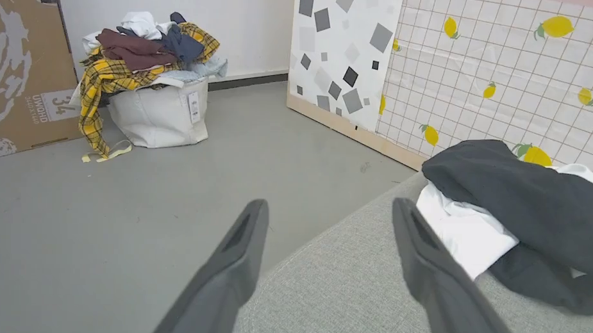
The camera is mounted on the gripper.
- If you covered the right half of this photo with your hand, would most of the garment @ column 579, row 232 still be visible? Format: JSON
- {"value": "no"}
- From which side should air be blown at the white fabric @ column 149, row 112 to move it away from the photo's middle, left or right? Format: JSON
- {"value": "right"}
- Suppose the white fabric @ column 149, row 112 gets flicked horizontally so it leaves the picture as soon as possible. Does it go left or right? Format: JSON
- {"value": "left"}
